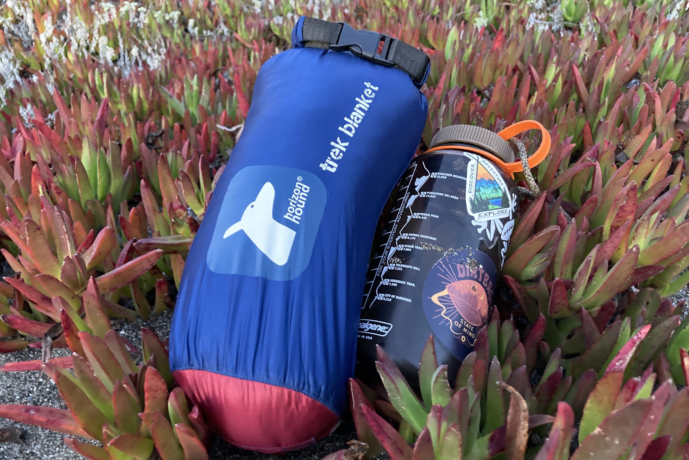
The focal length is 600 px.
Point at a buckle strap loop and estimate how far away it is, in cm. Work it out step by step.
Pixel: (366, 45)
Edge pixels: (297, 25), (428, 66)
Size in pixels = √((428 - 297)² + (66 - 25)²) = 137 px
Actual size ≈ 11.5 cm
Distance = focal length × actual size / size in pixels = 600 × 11.5 / 137 = 50.4 cm
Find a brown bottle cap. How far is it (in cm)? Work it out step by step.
Pixel: (475, 140)
Edge pixels: (437, 132), (513, 151)
Size in pixels = √((513 - 437)² + (151 - 132)²) = 78 px
Actual size ≈ 6.3 cm
Distance = focal length × actual size / size in pixels = 600 × 6.3 / 78 = 48.5 cm
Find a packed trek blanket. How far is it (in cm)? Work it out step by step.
Pixel: (293, 245)
Edge pixels: (235, 442), (348, 28)
Size in pixels = √((348 - 235)² + (442 - 28)²) = 429 px
Actual size ≈ 29.3 cm
Distance = focal length × actual size / size in pixels = 600 × 29.3 / 429 = 41.0 cm
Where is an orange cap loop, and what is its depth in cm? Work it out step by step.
Pixel: (507, 137)
Edge pixels: (427, 152), (550, 142)
Size in pixels = √((550 - 427)² + (152 - 142)²) = 123 px
Actual size ≈ 10.2 cm
Distance = focal length × actual size / size in pixels = 600 × 10.2 / 123 = 49.8 cm
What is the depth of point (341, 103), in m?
0.466
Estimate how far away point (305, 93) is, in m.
0.470
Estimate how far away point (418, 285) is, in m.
0.431
